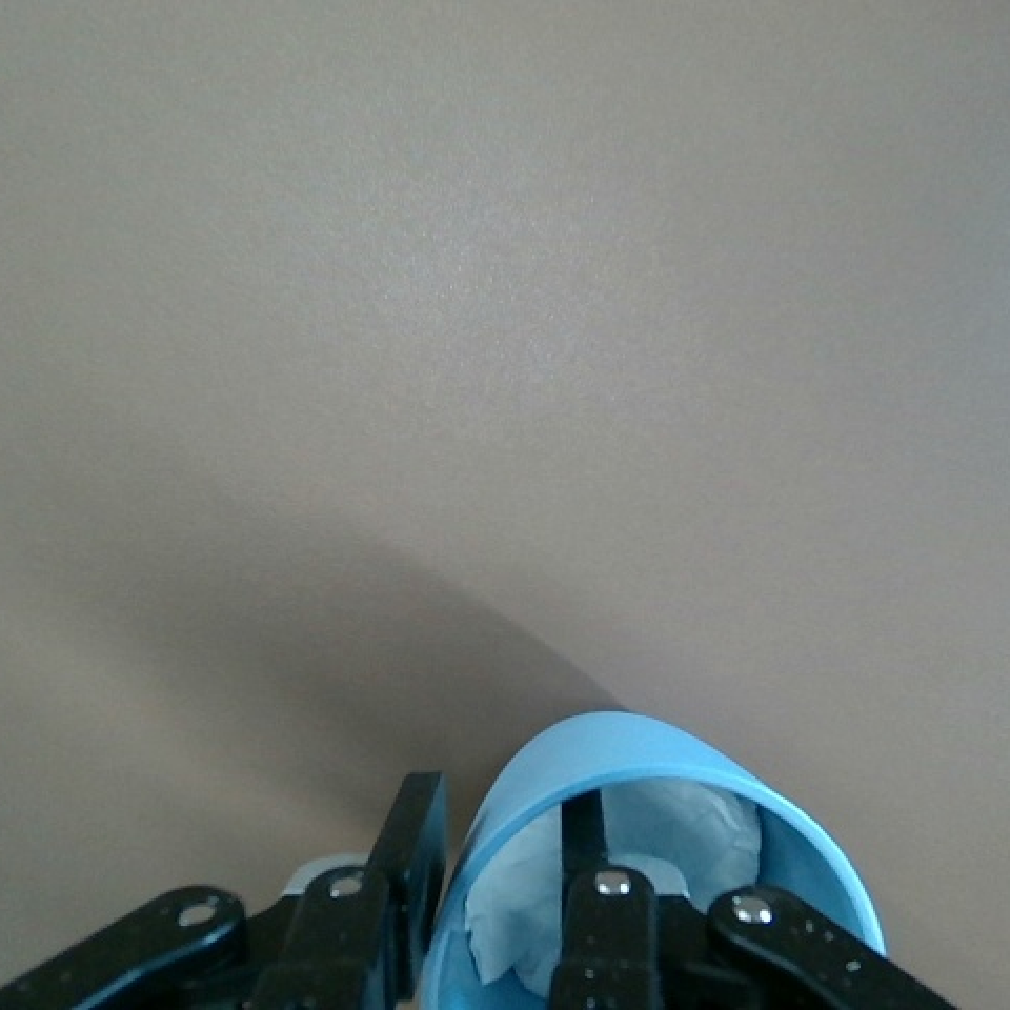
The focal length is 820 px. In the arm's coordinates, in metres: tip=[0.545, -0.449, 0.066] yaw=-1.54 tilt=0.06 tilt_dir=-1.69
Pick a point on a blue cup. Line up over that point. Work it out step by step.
Blue cup: at (575, 769)
Where the gripper would land: (500, 813)
Gap right in the picture ≈ 0.015 m
Gap up in the picture ≈ 0.014 m
Picture right, in the arm's axes = (cos(yaw), sin(yaw)) = (cos(-1.54), sin(-1.54)) = (0.031, -1.000)
Picture up, in the arm's axes = (-sin(yaw), cos(yaw)) = (1.000, 0.031)
Move = gap right × picture right + gap up × picture up = 0.015 × (0.031, -1.000) + 0.014 × (1.000, 0.031) = (0.014, -0.015) m
New position = tip + move = (0.545, -0.449) + (0.014, -0.015) = (0.559, -0.464) m
Distance to move = √(0.014² + (-0.015)²) = 0.021 m
Lined up before the move (within 0.02 m)? 0.021 ≥ 0.02, so no
